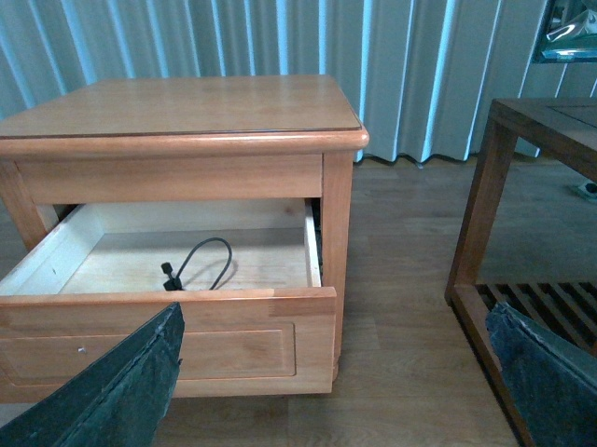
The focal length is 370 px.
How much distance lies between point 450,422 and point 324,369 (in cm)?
39.4

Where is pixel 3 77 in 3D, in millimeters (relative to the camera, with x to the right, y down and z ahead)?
(-1115, -567, 1386)

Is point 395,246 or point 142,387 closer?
point 142,387

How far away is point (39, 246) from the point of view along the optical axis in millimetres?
463

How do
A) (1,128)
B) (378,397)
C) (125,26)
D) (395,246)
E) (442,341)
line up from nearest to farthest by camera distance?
(1,128) < (378,397) < (442,341) < (395,246) < (125,26)

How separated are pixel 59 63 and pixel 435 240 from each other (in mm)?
1482

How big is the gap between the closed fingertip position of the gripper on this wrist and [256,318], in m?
0.252

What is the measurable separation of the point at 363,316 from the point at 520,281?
386 millimetres

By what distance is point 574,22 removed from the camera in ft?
1.312

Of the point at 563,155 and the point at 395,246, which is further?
the point at 395,246

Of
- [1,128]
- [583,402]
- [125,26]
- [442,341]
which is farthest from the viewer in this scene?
[125,26]

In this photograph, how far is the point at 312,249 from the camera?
1.467 ft

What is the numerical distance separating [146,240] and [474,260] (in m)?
0.662

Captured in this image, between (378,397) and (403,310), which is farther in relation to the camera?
(403,310)

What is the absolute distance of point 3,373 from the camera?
372 millimetres

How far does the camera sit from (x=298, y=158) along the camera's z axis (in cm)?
44.9

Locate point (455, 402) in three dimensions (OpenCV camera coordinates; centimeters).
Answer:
(28.2, 31.7, 66.5)

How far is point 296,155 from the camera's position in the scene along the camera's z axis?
1.464ft

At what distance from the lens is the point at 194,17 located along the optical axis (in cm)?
132.6

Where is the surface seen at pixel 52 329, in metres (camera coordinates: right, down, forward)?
(-0.229, 0.094, 0.342)

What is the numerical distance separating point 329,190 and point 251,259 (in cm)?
16.3

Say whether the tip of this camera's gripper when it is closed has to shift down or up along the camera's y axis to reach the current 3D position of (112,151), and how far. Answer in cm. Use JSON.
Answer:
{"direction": "up", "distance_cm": 11.1}

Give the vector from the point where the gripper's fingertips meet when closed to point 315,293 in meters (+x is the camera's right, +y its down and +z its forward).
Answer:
(0.007, 0.036, 0.232)

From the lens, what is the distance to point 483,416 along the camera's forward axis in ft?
2.107

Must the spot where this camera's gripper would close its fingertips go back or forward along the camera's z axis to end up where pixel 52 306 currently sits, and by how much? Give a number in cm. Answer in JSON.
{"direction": "forward", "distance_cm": 22.7}

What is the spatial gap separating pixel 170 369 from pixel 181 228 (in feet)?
1.804

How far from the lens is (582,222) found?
46.10 inches
